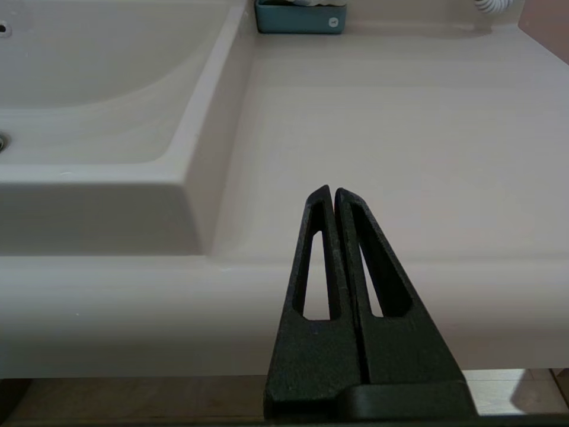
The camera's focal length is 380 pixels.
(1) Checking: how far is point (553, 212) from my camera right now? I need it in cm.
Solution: Its depth is about 23.9 cm.
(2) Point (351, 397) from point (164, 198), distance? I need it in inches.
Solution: 6.1 in or so.
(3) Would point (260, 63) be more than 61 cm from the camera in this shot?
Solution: No
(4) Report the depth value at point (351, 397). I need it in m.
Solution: It's 0.061 m away.
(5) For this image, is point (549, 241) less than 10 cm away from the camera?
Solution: No
